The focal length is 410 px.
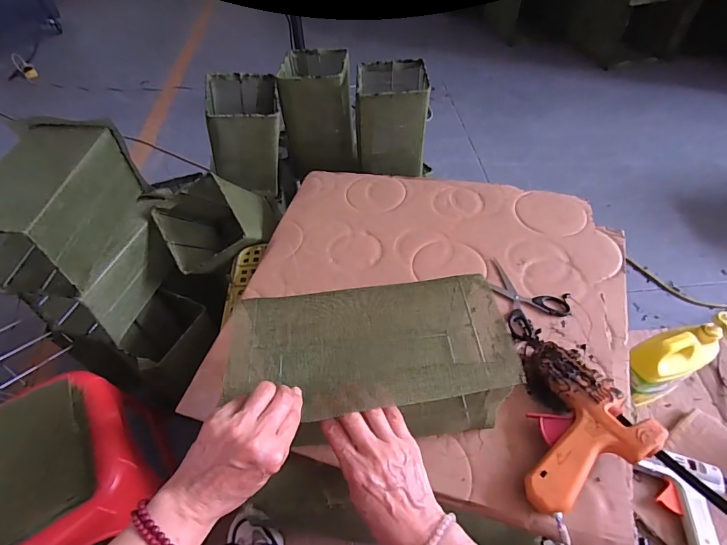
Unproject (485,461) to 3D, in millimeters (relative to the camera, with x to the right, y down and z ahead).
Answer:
(143, 224, 491)

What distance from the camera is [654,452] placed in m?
0.446

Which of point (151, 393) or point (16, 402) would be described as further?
point (151, 393)

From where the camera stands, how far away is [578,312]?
24.20 inches

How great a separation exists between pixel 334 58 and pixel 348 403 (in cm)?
80.3

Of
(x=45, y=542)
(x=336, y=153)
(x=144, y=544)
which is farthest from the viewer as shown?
(x=336, y=153)

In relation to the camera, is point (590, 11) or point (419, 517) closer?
point (419, 517)

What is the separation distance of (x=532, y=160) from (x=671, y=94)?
0.737 m

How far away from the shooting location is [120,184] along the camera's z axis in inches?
27.59

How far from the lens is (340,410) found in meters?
0.384

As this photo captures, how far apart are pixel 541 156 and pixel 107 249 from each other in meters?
1.333

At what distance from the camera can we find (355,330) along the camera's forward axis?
0.445 metres

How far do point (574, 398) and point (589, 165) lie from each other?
3.560ft

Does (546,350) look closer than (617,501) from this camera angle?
No

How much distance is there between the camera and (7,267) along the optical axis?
2.021 ft

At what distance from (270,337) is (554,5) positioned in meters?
2.065

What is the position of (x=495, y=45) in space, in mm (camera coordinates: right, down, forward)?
(622, -1078, 1972)

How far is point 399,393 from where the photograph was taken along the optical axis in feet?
1.286

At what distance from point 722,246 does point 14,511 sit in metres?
1.522

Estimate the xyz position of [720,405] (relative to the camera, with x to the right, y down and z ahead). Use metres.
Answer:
(0.711, 0.266, 0.852)

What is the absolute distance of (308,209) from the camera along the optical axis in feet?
2.605

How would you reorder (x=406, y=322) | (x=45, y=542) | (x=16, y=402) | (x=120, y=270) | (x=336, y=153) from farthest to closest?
1. (x=336, y=153)
2. (x=120, y=270)
3. (x=16, y=402)
4. (x=45, y=542)
5. (x=406, y=322)

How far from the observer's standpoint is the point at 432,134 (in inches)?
59.94
